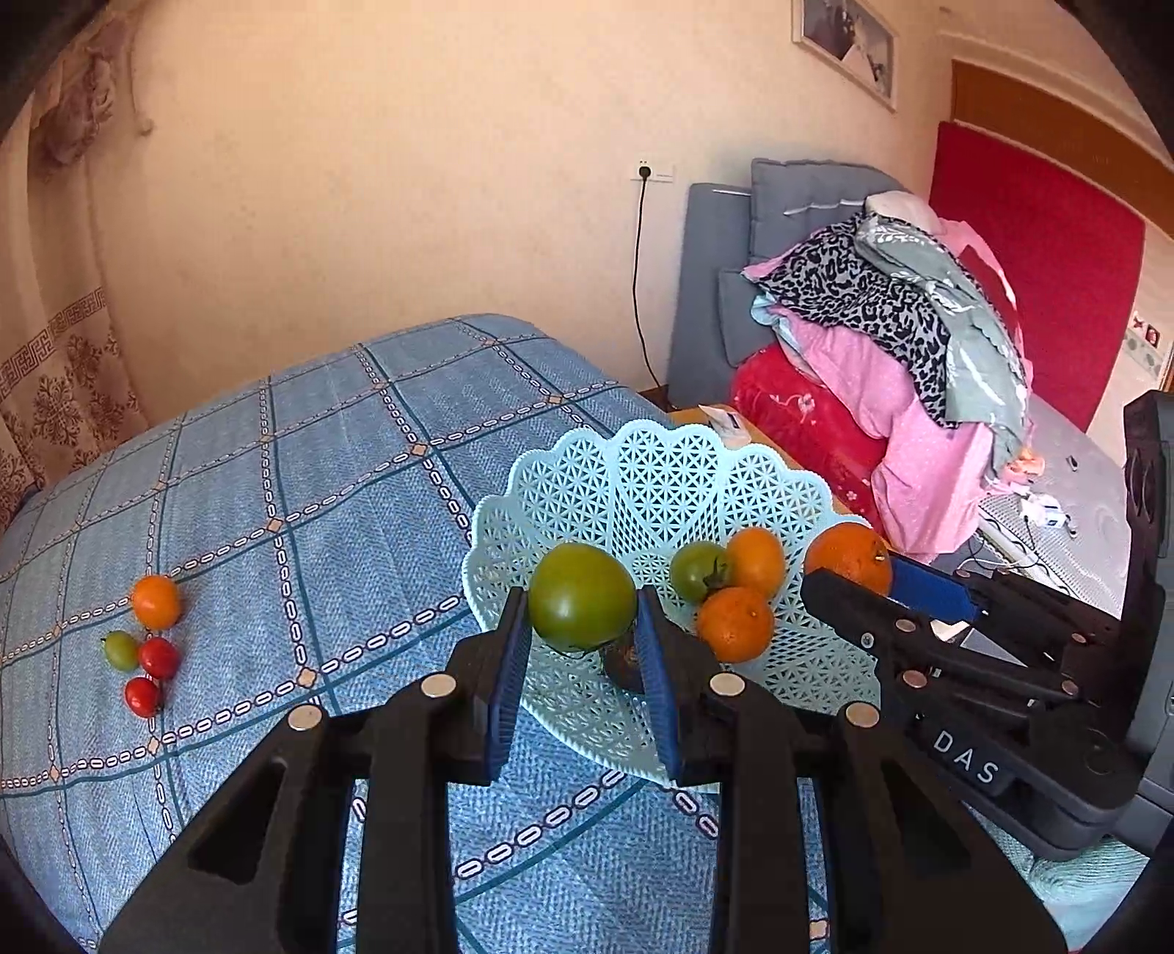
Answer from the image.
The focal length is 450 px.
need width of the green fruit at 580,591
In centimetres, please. 2.8 cm
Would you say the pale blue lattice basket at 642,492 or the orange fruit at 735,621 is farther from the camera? The pale blue lattice basket
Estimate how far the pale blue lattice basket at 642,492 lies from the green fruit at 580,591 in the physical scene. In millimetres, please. 174 mm
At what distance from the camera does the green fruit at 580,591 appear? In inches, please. 4.3 in
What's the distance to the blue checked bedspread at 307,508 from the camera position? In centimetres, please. 28.7 cm
